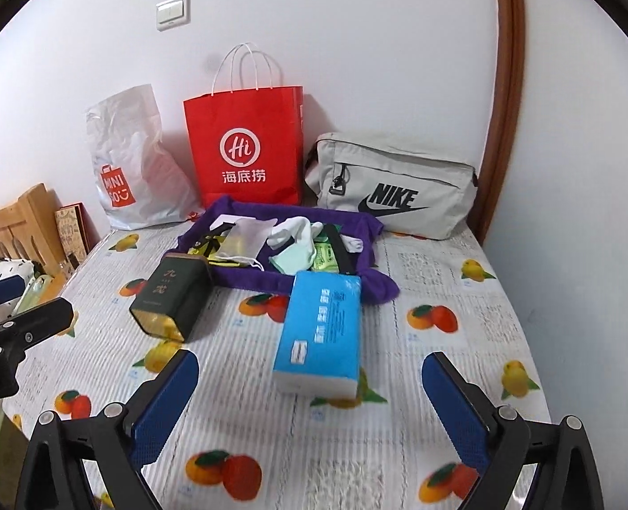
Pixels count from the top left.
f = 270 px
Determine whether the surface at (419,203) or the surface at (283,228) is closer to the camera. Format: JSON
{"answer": "surface at (283,228)"}
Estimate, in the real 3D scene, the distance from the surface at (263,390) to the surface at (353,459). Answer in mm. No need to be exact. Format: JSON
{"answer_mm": 131}
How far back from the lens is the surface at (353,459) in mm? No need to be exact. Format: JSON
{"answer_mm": 222}
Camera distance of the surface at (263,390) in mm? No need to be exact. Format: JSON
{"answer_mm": 288}
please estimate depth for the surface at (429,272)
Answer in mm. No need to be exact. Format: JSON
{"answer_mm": 457}
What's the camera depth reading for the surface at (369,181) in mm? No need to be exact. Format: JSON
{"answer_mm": 508}
